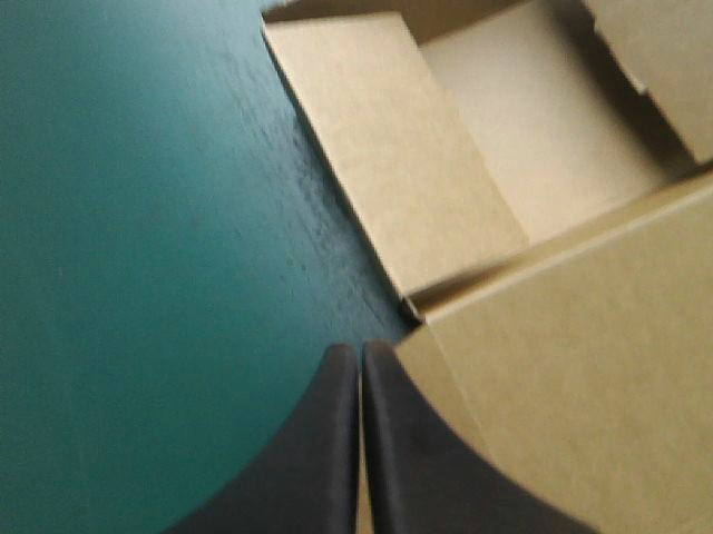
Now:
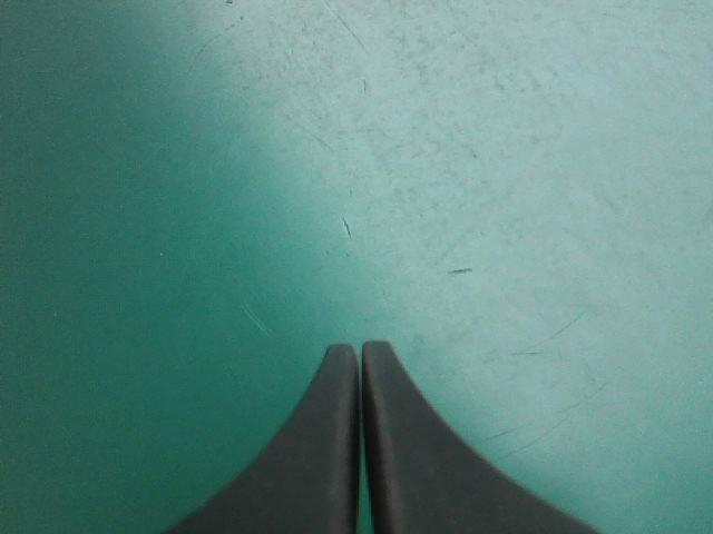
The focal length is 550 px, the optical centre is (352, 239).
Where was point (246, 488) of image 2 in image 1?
on the gripper
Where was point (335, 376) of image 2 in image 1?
on the gripper
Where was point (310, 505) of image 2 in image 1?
on the gripper
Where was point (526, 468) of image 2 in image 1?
out of view
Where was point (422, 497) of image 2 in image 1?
on the gripper
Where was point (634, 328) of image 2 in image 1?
out of view
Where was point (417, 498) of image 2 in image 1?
on the gripper
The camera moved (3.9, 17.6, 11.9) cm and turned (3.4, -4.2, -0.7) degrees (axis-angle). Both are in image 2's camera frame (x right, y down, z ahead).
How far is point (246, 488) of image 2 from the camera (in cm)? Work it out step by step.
Same point in image 1: it moves with the camera, so can't triangulate
Depth by eye ~ 6.8 cm
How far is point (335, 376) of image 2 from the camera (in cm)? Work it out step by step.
Same point in image 1: it moves with the camera, so can't triangulate
Depth by eye ~ 9.9 cm
